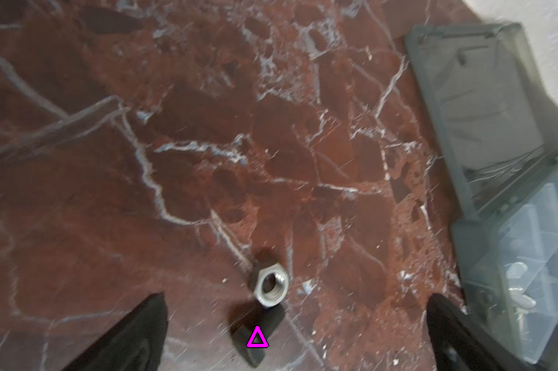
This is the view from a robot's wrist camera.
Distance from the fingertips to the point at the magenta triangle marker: 85 millimetres.
